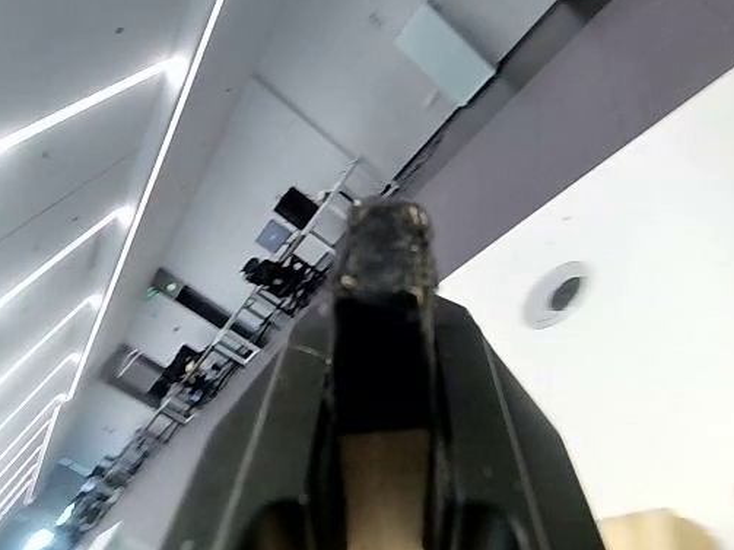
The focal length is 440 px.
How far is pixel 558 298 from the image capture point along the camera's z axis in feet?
1.010

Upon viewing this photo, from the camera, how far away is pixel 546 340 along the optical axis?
11.45 inches

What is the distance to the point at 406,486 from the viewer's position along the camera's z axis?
0.071m

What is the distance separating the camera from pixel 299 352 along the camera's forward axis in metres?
0.074

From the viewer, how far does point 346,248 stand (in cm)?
6.9

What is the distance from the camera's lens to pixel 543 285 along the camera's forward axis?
1.086 ft

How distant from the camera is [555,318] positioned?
0.972 ft

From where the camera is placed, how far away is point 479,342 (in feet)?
0.246

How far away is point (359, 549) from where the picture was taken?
7.6 centimetres
